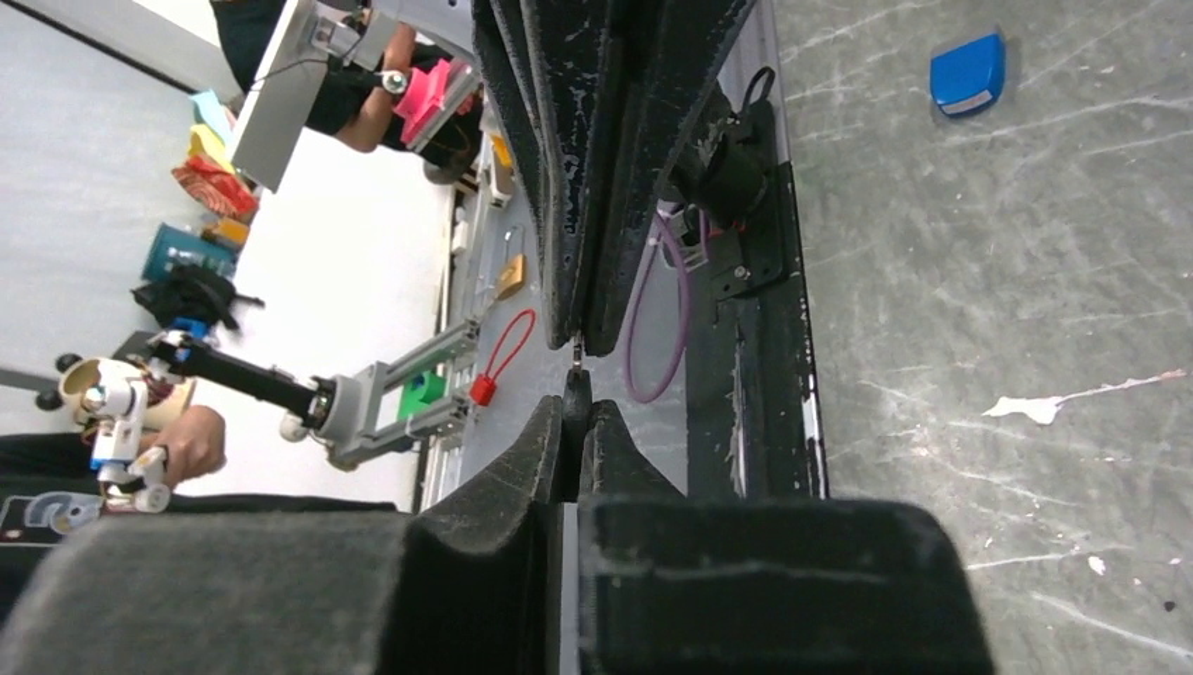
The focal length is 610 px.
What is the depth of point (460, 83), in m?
1.312
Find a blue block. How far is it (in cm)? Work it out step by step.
Position in the image: (970, 73)
Opposite edges: (959, 46), (983, 109)
Size in the image = √((983 − 959)² + (109 − 46)²) = 67 px
Real size ≈ 4.8 cm
Distance = focal length × real size / size in the image = 610 × 4.8 / 67 = 43.7 cm
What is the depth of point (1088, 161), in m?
0.354
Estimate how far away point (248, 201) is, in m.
2.607
